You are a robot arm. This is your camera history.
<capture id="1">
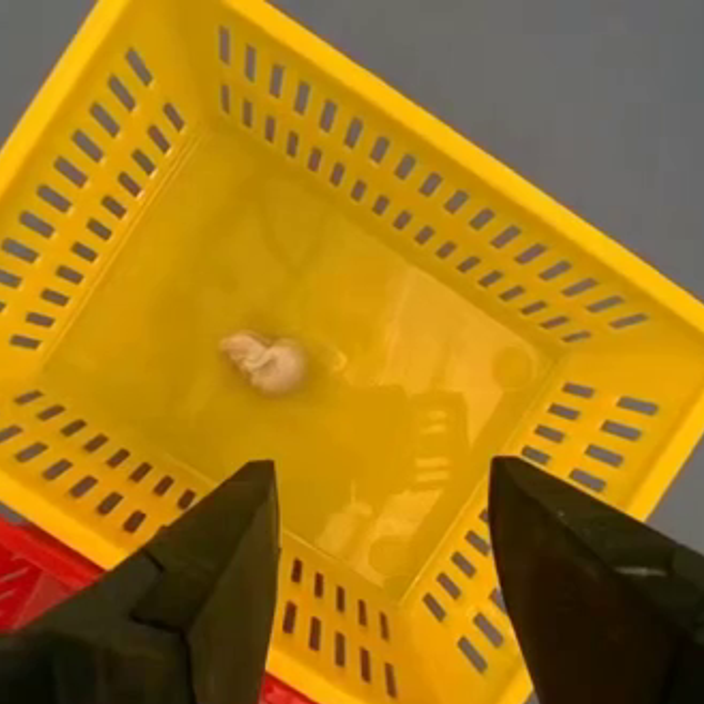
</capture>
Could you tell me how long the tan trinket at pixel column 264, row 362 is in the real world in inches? 0.8
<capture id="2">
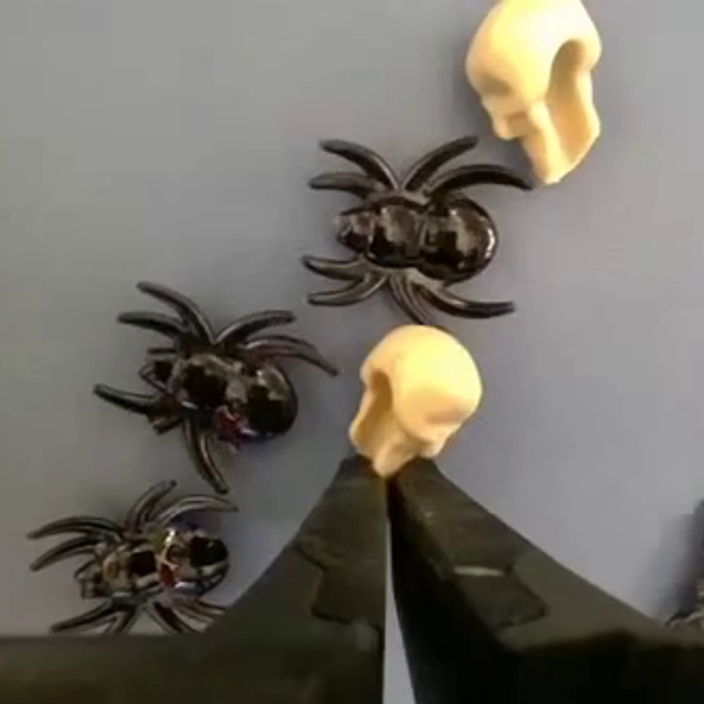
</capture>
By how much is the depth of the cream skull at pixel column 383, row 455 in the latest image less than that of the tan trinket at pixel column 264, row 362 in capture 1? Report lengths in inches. 3.3
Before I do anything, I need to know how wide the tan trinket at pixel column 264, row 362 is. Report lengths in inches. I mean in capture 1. 0.6
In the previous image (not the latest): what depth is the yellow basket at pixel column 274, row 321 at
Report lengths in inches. 7.8
